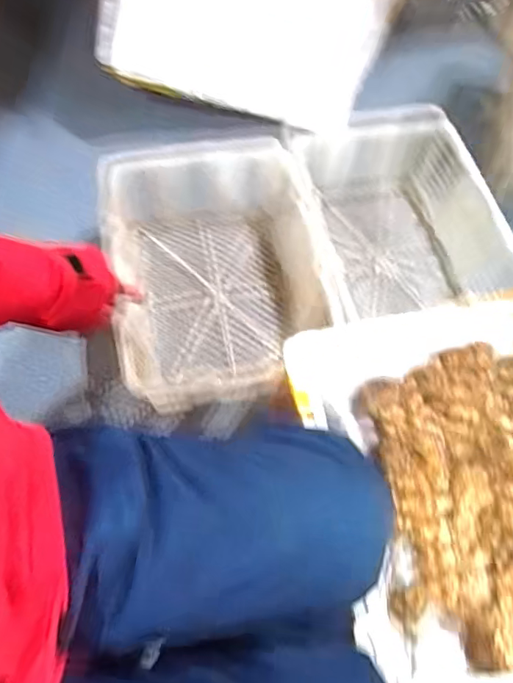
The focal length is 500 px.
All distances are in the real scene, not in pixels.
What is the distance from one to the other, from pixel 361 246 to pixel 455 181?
0.231m

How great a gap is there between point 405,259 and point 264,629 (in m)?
0.819

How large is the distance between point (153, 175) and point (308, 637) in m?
0.846

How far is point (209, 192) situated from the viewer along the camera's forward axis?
39.69 inches

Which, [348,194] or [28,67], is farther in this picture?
[28,67]

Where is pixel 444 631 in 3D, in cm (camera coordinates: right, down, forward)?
(18.4, 28.5, 48.6)

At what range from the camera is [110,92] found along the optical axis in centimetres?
128.9

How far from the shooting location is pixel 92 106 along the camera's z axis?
1.267 meters

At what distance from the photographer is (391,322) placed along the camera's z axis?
0.637 m

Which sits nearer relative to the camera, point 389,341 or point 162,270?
point 389,341

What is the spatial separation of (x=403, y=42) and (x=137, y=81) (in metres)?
0.765

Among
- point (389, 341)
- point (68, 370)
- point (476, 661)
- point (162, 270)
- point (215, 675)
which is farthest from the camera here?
point (162, 270)

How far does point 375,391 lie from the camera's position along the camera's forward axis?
0.586 meters

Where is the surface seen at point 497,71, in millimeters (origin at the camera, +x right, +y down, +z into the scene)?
(623, -697, 1277)

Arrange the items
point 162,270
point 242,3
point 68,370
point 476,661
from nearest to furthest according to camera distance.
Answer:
1. point 476,661
2. point 68,370
3. point 162,270
4. point 242,3

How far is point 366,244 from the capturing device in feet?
3.391

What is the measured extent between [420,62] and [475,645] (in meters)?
1.396

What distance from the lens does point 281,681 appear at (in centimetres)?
33.4

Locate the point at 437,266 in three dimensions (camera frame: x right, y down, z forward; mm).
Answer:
(377, -157, 1032)

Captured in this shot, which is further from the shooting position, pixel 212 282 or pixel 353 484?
pixel 212 282

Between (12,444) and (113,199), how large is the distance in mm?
731

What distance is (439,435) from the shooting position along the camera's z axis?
0.566m

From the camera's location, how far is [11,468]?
35.1cm
